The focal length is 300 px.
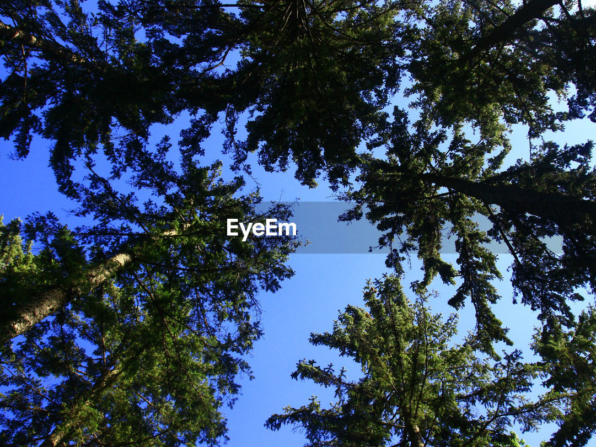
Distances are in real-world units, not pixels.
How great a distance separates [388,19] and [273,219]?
7.12 meters

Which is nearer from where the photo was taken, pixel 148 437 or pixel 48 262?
pixel 48 262

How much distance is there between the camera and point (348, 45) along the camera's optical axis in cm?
846

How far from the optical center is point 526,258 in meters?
6.89

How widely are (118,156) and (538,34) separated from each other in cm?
983

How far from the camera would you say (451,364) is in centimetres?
692

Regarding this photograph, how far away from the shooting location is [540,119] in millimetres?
7696

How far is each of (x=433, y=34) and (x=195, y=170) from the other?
6.67 m

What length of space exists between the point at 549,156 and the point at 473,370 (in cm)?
494

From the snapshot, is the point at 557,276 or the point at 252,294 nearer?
the point at 557,276

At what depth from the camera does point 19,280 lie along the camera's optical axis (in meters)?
4.02

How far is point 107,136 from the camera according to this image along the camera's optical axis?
6.96m

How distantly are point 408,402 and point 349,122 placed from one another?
6.85 m

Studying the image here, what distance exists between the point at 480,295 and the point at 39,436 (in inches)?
391

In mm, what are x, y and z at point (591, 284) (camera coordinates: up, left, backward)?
(-1049, -5040, -4869)

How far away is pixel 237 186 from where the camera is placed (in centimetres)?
835

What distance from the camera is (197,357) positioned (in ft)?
22.8

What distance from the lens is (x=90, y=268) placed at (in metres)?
5.01

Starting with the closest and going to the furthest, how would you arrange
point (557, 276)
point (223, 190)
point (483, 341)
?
point (557, 276)
point (483, 341)
point (223, 190)

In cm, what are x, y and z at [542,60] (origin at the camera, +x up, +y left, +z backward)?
(411, -619, -734)

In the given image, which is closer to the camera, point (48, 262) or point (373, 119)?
point (48, 262)

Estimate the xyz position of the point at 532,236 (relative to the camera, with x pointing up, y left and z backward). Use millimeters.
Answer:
(-315, -5568, -6843)

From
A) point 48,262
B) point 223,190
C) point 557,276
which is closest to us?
point 48,262
